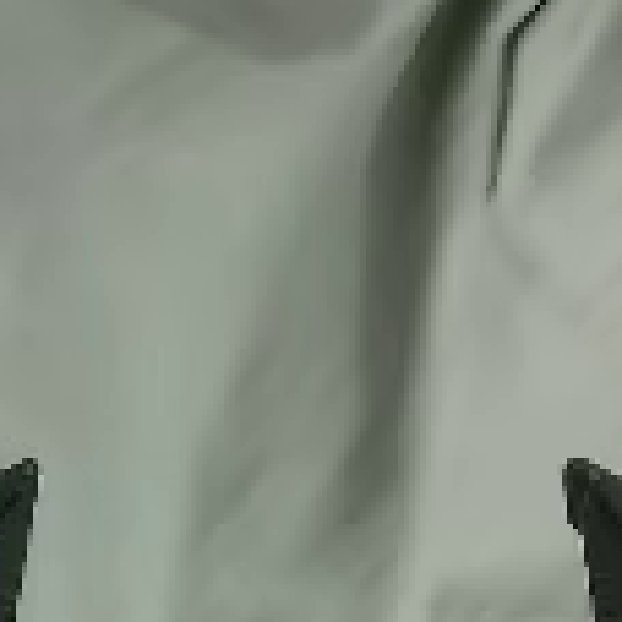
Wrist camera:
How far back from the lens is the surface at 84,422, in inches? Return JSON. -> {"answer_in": 10.7}
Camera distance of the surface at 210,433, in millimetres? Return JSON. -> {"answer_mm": 285}
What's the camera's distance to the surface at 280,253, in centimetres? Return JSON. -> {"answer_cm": 27.1}
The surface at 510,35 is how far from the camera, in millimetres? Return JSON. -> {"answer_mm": 267}
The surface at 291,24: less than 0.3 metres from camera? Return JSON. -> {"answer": true}
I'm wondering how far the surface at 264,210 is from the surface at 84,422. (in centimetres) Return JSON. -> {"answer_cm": 5.8}
